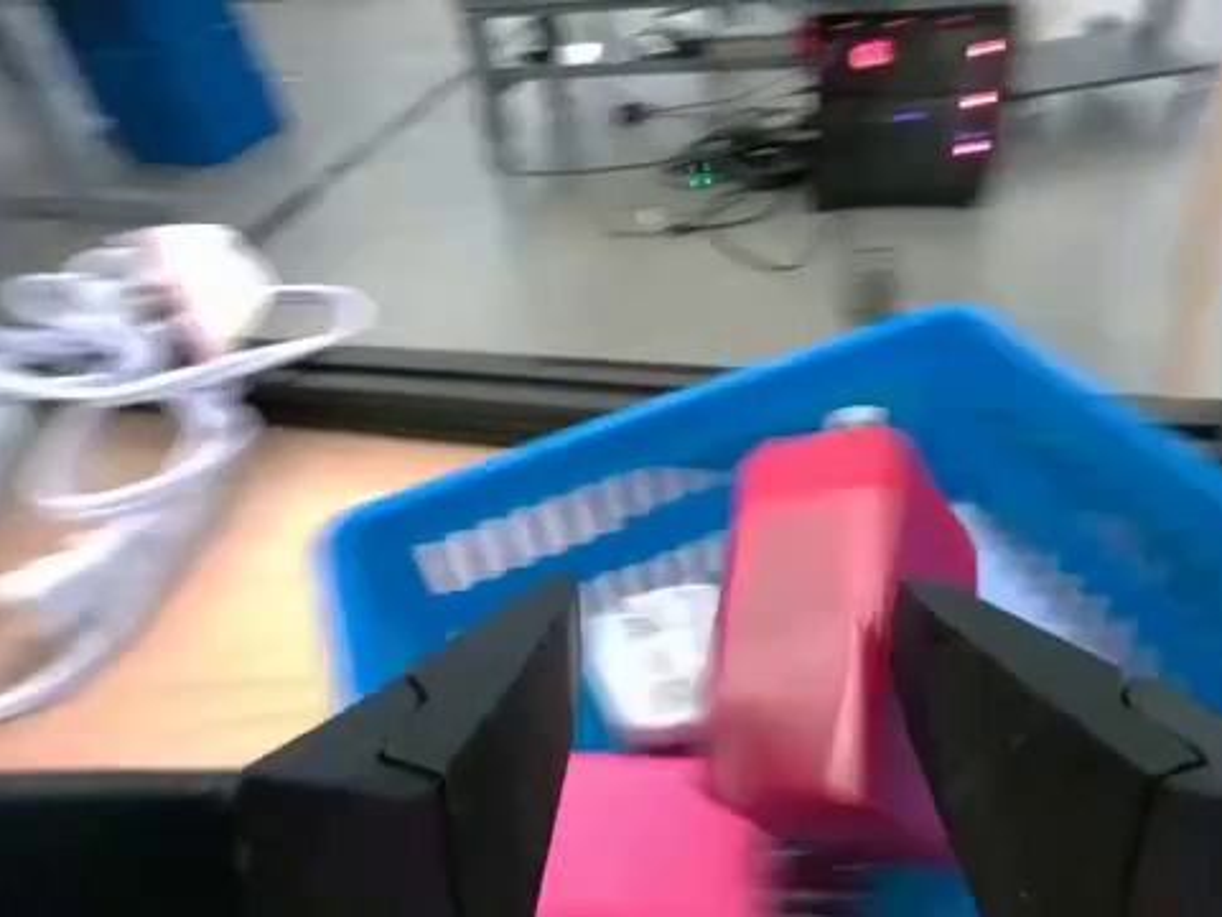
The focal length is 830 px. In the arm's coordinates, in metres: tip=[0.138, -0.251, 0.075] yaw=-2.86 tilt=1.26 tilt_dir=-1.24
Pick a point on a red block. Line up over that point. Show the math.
Red block: at (815, 625)
Spot straight below the gripper: (760, 877)
Offset right in the image ≈ 0.012 m
Offset up in the image ≈ 0.001 m
Image right, in the arm's axes = (cos(yaw), sin(yaw)) = (cos(-2.86), sin(-2.86)) = (-0.961, -0.278)
Image up, in the arm's axes = (-sin(yaw), cos(yaw)) = (0.278, -0.961)
Move = offset right · image right + offset up · image up = 0.012 · (-0.961, -0.278) + 0.001 · (0.278, -0.961) = (-0.011, -0.004) m
New position = tip + move = (0.138, -0.251) + (-0.011, -0.004) = (0.127, -0.255) m
Length of the move = √((-0.011)² + (-0.004)²) = 0.012 m
Already lined up (within 0.02 m)? 0.012 < 0.02, so yes
